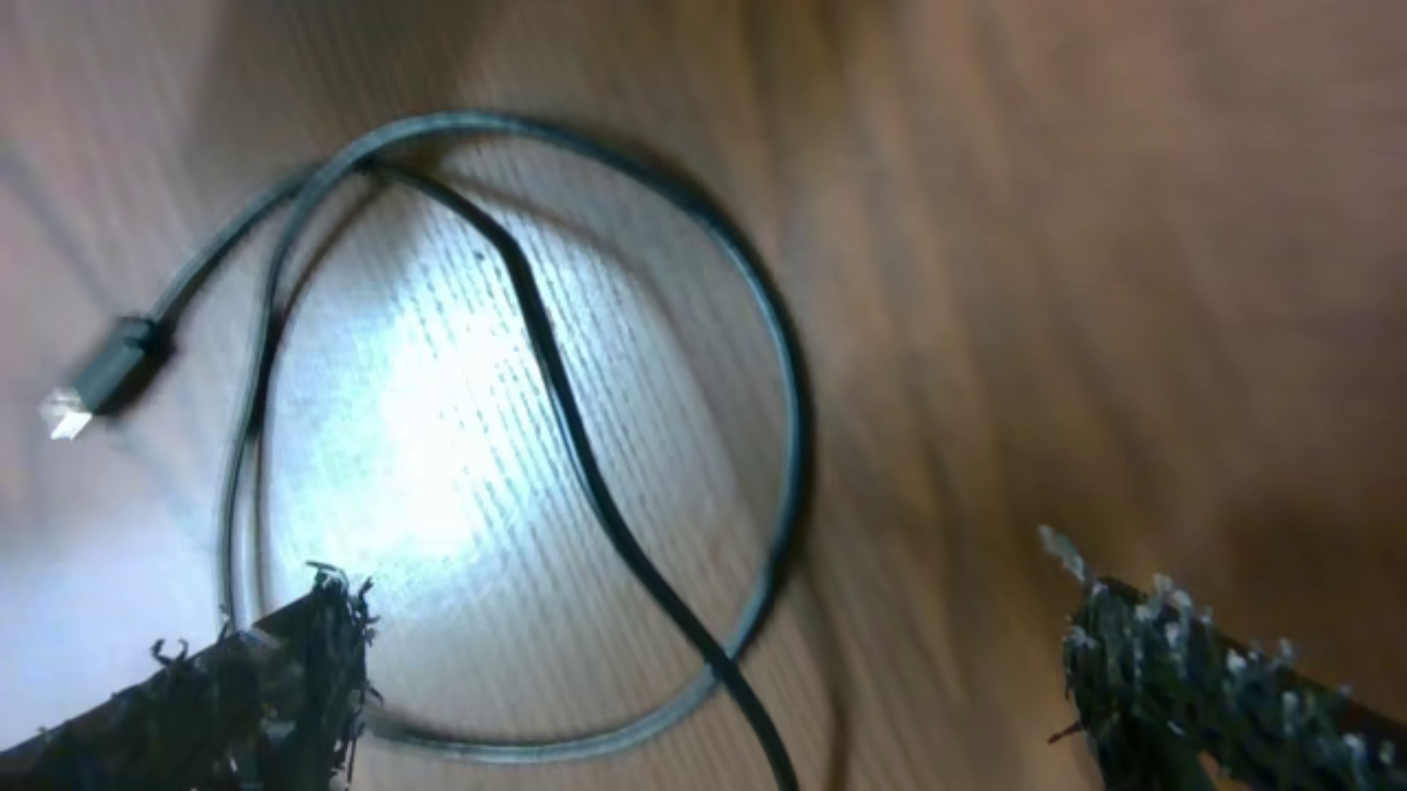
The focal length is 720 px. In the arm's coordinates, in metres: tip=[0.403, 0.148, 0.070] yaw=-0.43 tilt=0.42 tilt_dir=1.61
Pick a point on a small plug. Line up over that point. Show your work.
Small plug: at (124, 363)
Going straight down, the gripper lands at: (764, 517)
Offset right in the picture ≈ -0.189 m
Offset up in the picture ≈ 0.036 m
Picture right, in the arm's axes = (cos(yaw), sin(yaw)) = (cos(-0.43), sin(-0.43)) = (0.909, -0.417)
Picture up, in the arm's axes = (-sin(yaw), cos(yaw)) = (0.417, 0.909)
Move = offset right × picture right + offset up × picture up = -0.189 × (0.909, -0.417) + 0.036 × (0.417, 0.909) = (-0.157, 0.112) m
Target = tip + move = (0.403, 0.148) + (-0.157, 0.112) = (0.246, 0.260) m
Distance to move = √((-0.157)² + 0.112²) = 0.193 m
Already lined up (within 0.02 m)? 0.193 ≥ 0.02, so no
